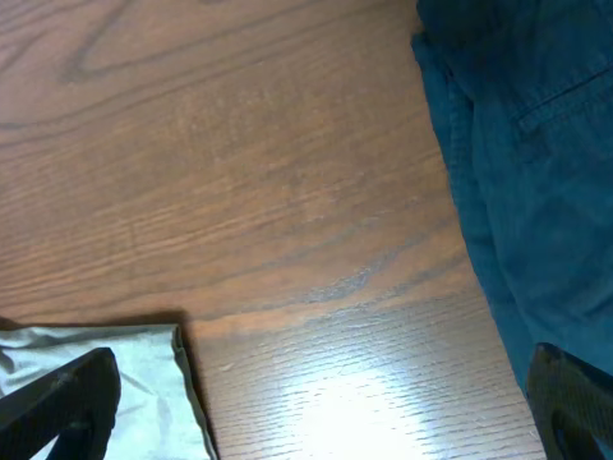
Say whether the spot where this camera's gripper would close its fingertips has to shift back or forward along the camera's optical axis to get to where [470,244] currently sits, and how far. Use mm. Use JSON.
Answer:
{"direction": "forward", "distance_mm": 159}

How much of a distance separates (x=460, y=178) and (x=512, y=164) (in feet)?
0.10

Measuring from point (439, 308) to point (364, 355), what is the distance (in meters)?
0.06

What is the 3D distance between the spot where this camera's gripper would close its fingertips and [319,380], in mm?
213

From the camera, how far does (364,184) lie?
281mm

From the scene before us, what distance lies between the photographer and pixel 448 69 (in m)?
0.25

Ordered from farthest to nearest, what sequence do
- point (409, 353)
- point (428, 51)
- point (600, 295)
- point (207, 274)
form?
point (207, 274)
point (409, 353)
point (428, 51)
point (600, 295)

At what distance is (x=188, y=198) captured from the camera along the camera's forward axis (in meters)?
0.32

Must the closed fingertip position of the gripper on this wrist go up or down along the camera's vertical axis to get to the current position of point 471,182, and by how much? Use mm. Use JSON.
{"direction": "up", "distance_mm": 64}

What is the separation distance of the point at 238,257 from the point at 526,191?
19.8 centimetres

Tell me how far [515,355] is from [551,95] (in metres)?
0.16

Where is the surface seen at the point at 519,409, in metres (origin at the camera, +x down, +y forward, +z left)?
(0.114, 0.258, -0.135)

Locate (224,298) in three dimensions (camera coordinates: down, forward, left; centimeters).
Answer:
(5.1, 31.4, 6.1)

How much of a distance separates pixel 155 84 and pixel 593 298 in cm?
33.2

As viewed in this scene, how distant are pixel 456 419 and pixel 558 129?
19.2 centimetres

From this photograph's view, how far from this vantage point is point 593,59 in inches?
8.75

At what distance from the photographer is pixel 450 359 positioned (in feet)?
0.88

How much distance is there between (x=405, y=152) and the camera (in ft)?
0.89

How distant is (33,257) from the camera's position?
36.4 cm

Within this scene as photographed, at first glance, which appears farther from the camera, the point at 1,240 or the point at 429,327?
the point at 1,240

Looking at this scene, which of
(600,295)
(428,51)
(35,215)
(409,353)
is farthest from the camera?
(35,215)

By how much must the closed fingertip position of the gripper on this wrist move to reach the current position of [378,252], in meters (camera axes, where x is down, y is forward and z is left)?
(-0.019, 0.185, -0.046)

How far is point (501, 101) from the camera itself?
0.24 metres

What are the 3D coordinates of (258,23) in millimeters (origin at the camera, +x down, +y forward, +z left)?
(-148, 297, 34)

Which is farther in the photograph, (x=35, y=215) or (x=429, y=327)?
(x=35, y=215)

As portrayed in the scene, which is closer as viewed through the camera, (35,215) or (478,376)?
(478,376)

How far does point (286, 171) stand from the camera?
0.971 feet
